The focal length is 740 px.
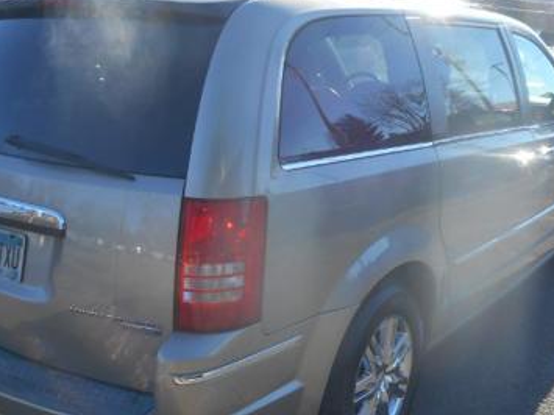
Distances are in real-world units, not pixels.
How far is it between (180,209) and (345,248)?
0.67m

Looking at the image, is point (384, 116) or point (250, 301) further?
point (384, 116)

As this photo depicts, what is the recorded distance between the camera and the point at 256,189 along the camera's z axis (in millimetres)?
2266

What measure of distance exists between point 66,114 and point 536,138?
9.03 ft

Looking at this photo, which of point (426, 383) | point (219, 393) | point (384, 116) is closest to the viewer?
point (219, 393)

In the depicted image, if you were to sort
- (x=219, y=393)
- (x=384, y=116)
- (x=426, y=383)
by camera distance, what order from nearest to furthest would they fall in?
(x=219, y=393), (x=384, y=116), (x=426, y=383)

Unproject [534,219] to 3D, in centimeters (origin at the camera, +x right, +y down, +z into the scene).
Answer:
(147, 6, 428)

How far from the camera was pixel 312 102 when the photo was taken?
2567 mm

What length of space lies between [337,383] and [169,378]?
0.75 m

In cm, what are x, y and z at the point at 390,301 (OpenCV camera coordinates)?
(44, 36, 291)

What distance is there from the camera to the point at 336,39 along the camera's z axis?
9.06 ft

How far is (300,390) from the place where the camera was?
2.54 metres

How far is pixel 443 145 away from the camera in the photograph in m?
3.21

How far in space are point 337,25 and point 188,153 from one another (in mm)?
903

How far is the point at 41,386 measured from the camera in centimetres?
243

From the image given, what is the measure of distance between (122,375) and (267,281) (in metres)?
0.54

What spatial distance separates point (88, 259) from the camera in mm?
2335

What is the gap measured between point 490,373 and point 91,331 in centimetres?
230

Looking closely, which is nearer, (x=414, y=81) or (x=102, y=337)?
(x=102, y=337)

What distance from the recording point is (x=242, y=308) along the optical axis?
7.51 ft

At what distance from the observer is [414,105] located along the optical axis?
3075mm

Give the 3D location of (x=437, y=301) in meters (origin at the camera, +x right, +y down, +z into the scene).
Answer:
(0.70, 0.41, 3.28)
